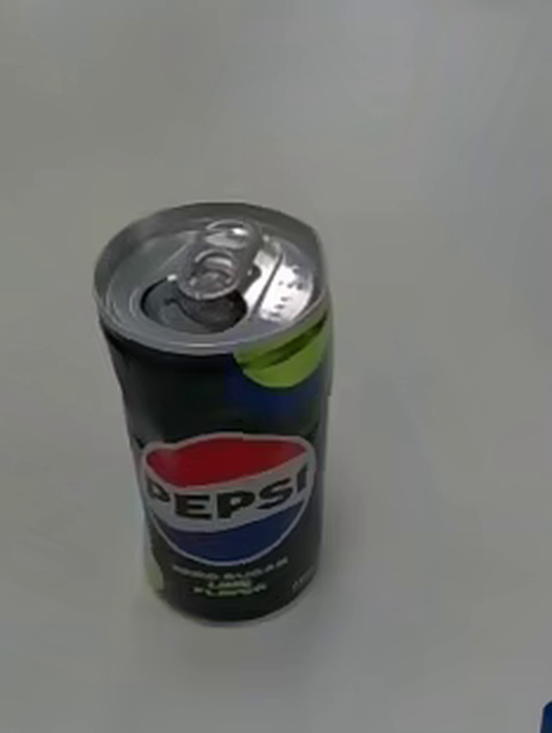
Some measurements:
quick check: the point at (482, 203) or the point at (1, 401) closer to cam?
a. the point at (482, 203) b. the point at (1, 401)
b. the point at (1, 401)
quick check: the point at (338, 41) or the point at (428, 401) closer to cam?
a. the point at (338, 41) b. the point at (428, 401)
b. the point at (428, 401)
quick check: the point at (253, 456) or the point at (126, 203) closer to cam?
a. the point at (253, 456) b. the point at (126, 203)
a. the point at (253, 456)
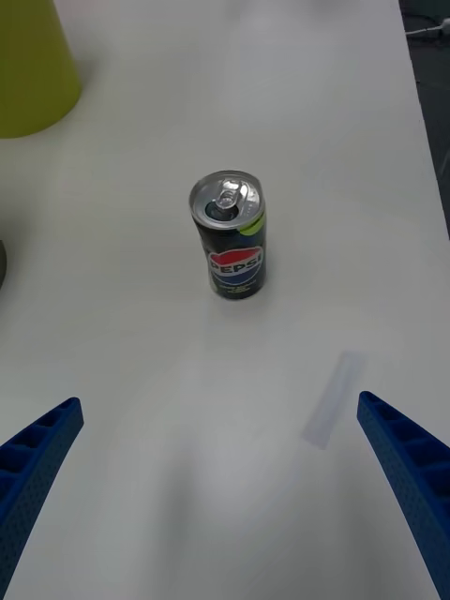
quick check: the point at (205, 350) or the point at (145, 52) closer to cam?
a. the point at (205, 350) b. the point at (145, 52)
a. the point at (205, 350)
quick check: the point at (21, 99) or the point at (39, 386) closer to cam?
a. the point at (39, 386) b. the point at (21, 99)
a. the point at (39, 386)
quick check: the point at (33, 377) or the point at (246, 125) closer to cam?
a. the point at (246, 125) b. the point at (33, 377)
b. the point at (33, 377)
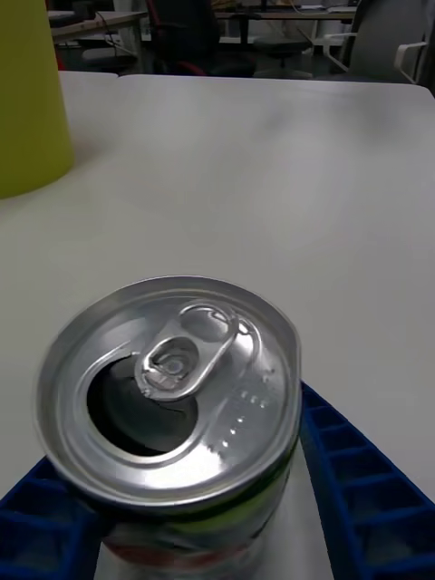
quick check: the point at (117, 243) or the point at (67, 293) closer to cam?
a. the point at (67, 293) b. the point at (117, 243)
a. the point at (67, 293)
quick check: the point at (198, 62) or the point at (14, 309) closer to cam?
a. the point at (14, 309) b. the point at (198, 62)
a. the point at (14, 309)
quick check: the point at (149, 16) or the point at (53, 160) closer to cam?
a. the point at (53, 160) b. the point at (149, 16)
a. the point at (53, 160)
